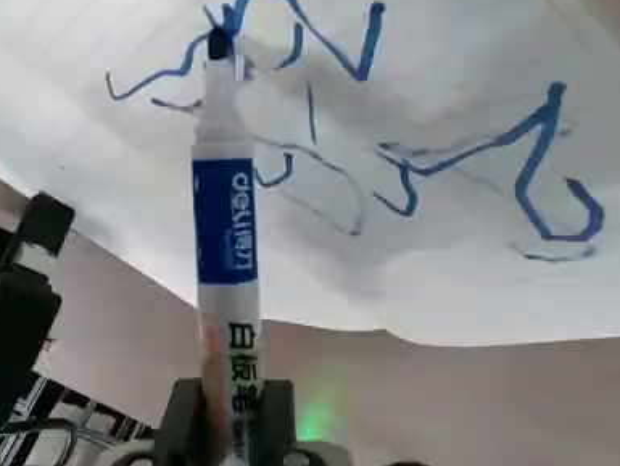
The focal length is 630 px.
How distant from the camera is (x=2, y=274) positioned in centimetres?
25.6

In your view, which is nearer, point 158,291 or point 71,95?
point 71,95

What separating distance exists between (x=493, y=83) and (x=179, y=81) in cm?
8.0

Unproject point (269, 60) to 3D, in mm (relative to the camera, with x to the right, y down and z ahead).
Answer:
(-9, -40, 142)

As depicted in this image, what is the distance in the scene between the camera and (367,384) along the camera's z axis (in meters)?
0.393

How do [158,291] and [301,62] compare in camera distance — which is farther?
[158,291]

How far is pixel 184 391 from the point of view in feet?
0.458

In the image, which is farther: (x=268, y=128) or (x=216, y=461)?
(x=268, y=128)

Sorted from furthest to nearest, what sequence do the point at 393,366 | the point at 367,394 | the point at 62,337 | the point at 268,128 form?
the point at 62,337 → the point at 367,394 → the point at 393,366 → the point at 268,128

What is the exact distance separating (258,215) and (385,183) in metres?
0.060

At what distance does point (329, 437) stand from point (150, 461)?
0.541 meters

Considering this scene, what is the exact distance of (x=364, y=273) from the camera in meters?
0.223

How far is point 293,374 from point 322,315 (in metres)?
0.181

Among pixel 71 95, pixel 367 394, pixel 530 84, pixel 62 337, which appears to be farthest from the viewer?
pixel 62 337

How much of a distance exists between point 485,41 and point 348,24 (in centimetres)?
2.7

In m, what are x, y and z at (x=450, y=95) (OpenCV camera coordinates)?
(0.030, -0.030, 0.134)

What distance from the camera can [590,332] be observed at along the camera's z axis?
20.0 cm

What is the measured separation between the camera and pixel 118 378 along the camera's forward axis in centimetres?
85.1

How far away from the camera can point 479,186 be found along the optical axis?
157mm

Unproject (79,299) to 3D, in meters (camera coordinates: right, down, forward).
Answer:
(-0.184, 0.053, 0.493)

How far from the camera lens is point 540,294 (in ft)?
0.630

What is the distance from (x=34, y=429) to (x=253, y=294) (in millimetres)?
211

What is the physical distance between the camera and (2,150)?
25.0cm
